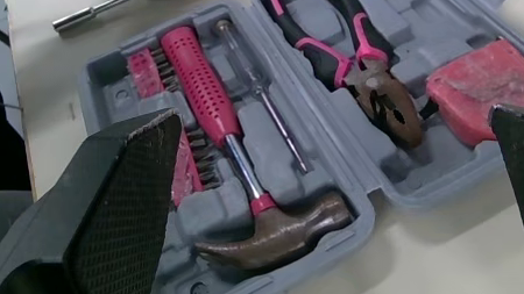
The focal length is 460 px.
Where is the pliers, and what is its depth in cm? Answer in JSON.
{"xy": [384, 99], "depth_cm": 25.3}
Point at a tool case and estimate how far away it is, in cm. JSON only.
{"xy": [439, 18], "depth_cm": 29.4}
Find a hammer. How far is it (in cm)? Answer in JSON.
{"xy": [284, 236], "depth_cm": 21.1}
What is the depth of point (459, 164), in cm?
23.4
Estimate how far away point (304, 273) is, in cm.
20.2
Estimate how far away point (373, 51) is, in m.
0.274
